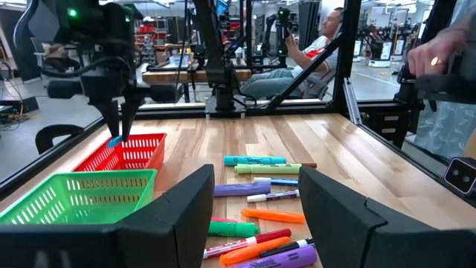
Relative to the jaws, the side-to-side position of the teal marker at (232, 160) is 25 mm left.
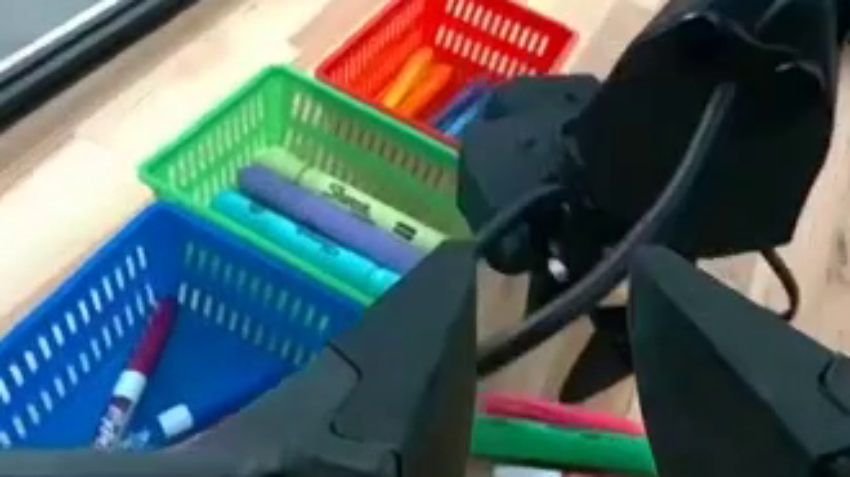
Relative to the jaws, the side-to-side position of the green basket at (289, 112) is 124 mm left.
